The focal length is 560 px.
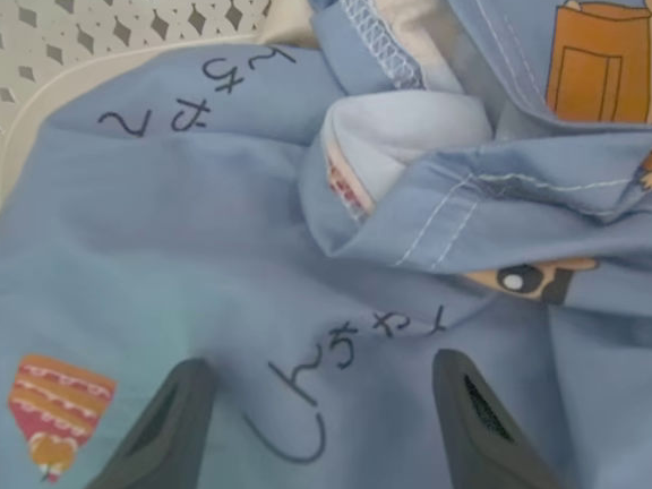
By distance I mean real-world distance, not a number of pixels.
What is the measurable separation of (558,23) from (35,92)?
13.9 centimetres

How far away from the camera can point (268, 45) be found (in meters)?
0.150

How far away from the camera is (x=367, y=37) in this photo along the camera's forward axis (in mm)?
135

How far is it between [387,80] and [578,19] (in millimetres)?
43

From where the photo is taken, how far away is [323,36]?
0.139m

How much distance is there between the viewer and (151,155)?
14.2 centimetres

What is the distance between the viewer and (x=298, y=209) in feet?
0.445

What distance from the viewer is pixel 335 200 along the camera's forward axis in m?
0.126

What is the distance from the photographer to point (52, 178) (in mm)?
141

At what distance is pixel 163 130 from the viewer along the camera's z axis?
0.145m

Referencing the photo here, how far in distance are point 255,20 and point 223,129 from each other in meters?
0.041

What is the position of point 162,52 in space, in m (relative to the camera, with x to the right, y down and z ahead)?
(-0.048, -0.056, 0.168)

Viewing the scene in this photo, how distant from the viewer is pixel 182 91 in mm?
147

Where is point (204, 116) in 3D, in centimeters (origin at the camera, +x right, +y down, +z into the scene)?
(-3.1, -3.2, 14.5)

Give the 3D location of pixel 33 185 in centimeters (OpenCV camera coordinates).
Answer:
(-7.4, -1.5, 14.2)
